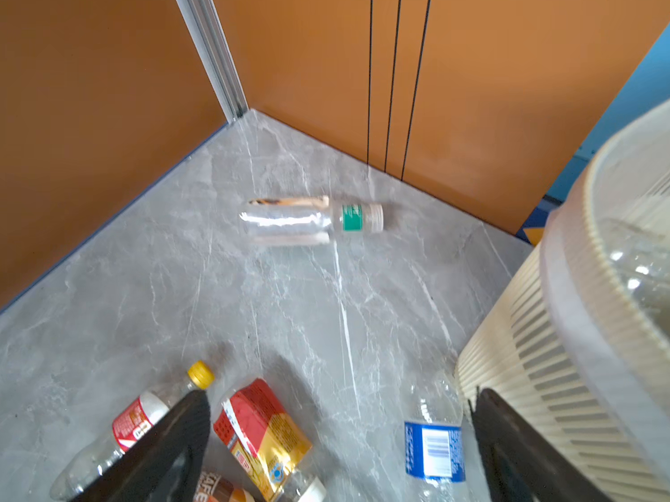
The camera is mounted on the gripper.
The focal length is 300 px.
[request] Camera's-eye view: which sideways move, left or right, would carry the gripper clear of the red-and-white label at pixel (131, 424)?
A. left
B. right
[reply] B. right
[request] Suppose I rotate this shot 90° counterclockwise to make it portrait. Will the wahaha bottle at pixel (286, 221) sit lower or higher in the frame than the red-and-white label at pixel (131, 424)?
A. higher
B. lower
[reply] A. higher
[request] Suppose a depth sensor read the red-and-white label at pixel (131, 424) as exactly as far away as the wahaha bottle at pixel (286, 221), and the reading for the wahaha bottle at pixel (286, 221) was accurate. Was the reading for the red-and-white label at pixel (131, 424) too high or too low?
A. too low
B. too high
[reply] B. too high
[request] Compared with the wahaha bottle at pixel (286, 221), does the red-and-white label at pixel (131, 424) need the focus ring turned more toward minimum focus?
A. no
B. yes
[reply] B. yes
